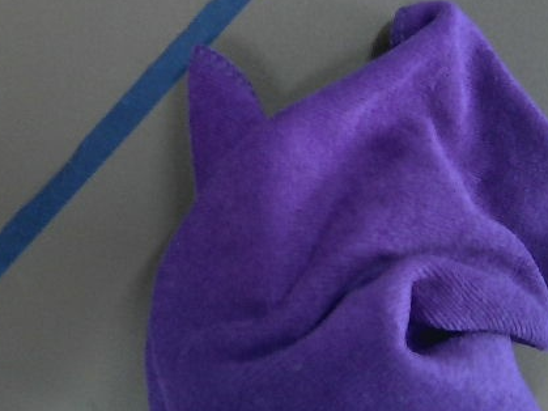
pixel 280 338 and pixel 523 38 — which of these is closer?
pixel 280 338

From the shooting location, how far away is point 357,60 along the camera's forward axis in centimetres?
20.5

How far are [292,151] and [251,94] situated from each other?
0.024 m

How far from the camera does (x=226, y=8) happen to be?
7.86 inches

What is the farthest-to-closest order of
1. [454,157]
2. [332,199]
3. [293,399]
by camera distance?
1. [454,157]
2. [332,199]
3. [293,399]

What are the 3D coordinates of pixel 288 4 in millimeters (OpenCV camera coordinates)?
(5, -68, 201)

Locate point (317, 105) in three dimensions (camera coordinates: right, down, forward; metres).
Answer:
(0.012, -0.029, 0.172)

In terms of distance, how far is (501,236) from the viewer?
0.177 metres

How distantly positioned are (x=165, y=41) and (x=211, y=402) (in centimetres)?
11.5

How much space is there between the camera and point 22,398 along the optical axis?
209mm

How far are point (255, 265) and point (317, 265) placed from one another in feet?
0.053

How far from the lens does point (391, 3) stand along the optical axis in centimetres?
20.3

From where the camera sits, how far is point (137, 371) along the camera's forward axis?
0.692ft

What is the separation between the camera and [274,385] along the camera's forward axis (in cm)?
14.6

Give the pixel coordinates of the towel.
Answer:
(372, 288)

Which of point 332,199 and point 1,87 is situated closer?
point 332,199

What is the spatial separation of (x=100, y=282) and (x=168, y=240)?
0.026 meters

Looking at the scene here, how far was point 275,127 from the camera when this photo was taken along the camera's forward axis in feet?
0.549
